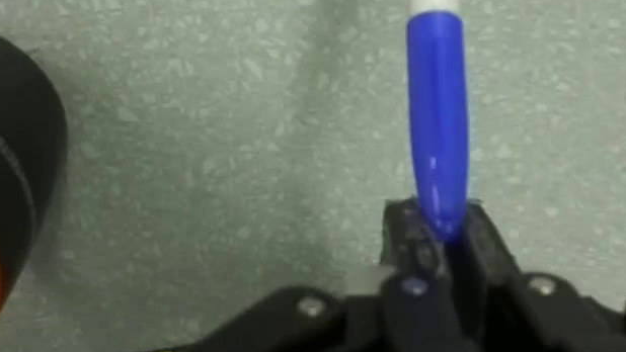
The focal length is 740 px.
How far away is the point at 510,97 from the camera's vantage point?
257mm

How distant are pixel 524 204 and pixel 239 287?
0.385 feet

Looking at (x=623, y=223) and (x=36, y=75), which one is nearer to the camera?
(x=36, y=75)

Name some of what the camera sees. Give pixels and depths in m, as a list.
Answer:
- Sharpie permanent marker (437, 16): 0.157 m

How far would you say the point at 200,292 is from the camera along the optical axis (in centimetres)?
30.8

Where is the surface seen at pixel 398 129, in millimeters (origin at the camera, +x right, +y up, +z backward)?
(30, 16, -265)

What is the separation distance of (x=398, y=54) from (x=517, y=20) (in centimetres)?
4.0

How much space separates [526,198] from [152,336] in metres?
0.166

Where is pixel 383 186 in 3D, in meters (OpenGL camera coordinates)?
(0.026, -0.004, -0.277)

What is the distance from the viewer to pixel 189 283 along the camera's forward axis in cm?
30.5

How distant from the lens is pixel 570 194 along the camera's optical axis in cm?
27.5

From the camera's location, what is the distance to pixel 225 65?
0.838 ft

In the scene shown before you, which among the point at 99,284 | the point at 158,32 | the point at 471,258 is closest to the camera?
the point at 471,258

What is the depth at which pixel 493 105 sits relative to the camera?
0.258 meters

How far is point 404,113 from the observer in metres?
0.262

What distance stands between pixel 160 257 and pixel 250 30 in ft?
0.344

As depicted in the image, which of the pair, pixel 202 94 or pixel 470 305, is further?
pixel 202 94

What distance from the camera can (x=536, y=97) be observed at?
0.840 ft
